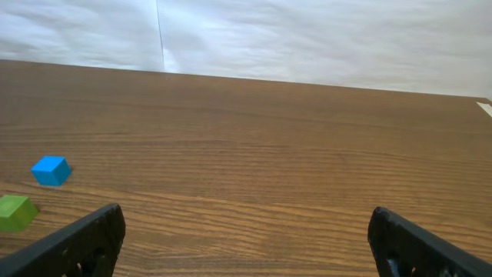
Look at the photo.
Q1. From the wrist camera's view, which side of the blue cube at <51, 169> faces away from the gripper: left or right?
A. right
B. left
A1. B. left

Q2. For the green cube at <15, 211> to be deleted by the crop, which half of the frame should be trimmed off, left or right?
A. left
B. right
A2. A. left

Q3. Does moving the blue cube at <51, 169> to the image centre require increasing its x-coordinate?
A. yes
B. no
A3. A. yes

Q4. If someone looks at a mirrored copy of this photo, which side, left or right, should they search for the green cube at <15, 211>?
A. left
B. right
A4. B. right

